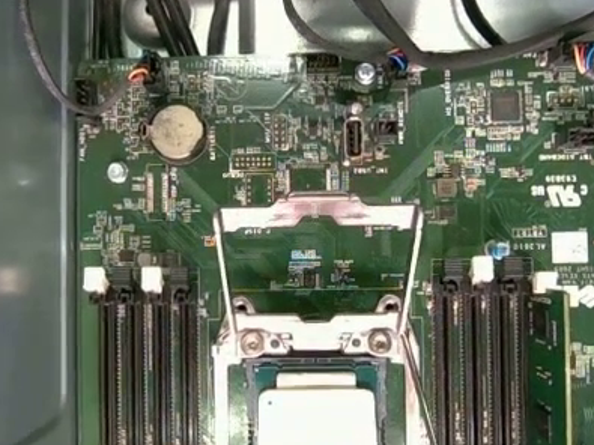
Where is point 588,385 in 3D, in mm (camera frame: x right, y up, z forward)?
(107, -60, 219)

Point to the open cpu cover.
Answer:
(316,218)

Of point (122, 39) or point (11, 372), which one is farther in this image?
point (122, 39)

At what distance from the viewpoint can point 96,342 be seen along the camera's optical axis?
22.2 centimetres

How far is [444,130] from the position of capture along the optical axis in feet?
0.74

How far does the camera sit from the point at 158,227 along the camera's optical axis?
0.23m

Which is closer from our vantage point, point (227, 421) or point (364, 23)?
point (227, 421)

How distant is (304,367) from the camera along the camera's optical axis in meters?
0.21

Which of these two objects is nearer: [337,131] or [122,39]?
[337,131]

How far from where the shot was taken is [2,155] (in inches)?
6.98

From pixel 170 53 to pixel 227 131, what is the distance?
0.143ft

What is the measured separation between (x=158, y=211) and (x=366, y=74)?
0.308ft

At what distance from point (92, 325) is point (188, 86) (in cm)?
9.8

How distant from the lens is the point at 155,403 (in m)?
0.22

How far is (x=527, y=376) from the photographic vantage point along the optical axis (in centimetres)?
21.3

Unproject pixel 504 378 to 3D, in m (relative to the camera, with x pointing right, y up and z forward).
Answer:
(0.075, -0.056, 0.216)

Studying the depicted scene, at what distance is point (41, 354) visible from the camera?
200mm
